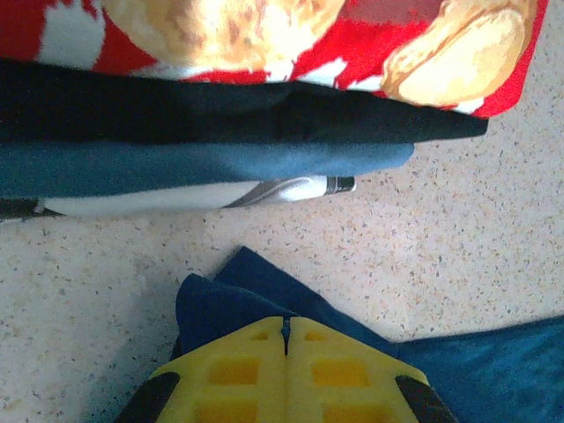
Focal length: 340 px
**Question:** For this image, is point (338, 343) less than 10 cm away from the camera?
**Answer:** Yep

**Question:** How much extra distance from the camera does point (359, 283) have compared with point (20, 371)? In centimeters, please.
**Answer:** 5.6

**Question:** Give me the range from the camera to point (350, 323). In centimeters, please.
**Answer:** 22.8

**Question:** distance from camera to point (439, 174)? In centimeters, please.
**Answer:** 25.6

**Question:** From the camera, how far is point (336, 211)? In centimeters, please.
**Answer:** 23.1

